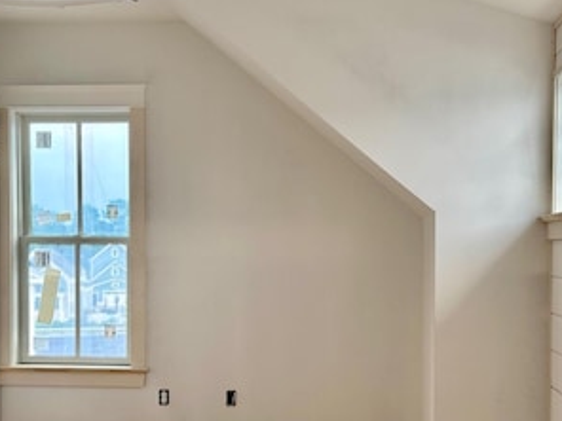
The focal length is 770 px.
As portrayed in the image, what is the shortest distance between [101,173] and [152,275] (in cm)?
79

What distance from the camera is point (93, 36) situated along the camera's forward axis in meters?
5.20

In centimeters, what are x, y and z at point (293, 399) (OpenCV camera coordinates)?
(8, 123, 497)

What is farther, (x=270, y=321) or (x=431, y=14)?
(x=270, y=321)

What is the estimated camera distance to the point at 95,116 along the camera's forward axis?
17.2 feet

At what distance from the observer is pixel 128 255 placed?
16.8 ft

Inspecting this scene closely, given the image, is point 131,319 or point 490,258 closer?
point 490,258

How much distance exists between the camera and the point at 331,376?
495 cm

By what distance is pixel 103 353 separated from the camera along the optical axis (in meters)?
5.16

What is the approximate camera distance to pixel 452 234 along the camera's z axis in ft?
13.6

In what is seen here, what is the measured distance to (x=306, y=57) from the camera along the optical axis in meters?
4.27

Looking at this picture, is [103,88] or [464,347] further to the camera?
[103,88]

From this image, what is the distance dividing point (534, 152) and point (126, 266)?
2.66 m

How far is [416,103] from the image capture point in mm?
4214

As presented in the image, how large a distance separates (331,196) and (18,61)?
227cm

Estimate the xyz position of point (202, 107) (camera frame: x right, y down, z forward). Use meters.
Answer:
(-0.52, -0.67, 5.13)

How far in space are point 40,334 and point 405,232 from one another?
8.35ft

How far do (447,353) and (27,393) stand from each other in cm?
279

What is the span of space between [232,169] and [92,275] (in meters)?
1.20

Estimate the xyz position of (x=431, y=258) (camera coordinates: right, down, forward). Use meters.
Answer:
(0.82, 0.27, 4.26)

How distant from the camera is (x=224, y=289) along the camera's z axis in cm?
506
